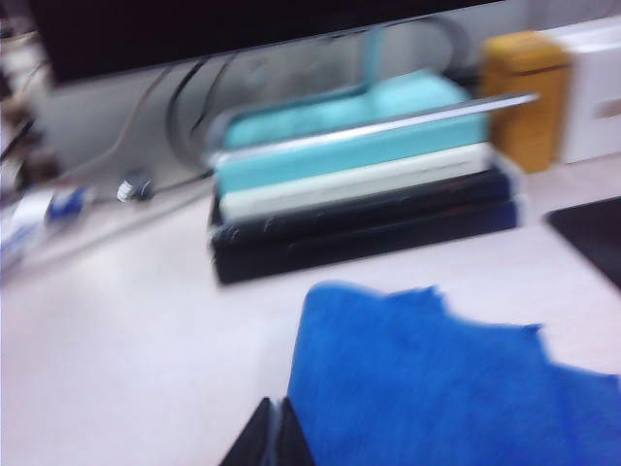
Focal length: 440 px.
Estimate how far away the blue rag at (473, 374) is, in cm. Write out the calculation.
True size ~ 18.3 cm
Edge pixels: (291, 374), (586, 374)
Size in pixels = 586 - 291 = 295 px
Depth = focal length * true size / size in pixels = 440 * 18.3 / 295 = 27.3 cm
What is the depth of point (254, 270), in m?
0.412
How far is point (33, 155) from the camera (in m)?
0.663
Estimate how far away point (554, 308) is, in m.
0.330
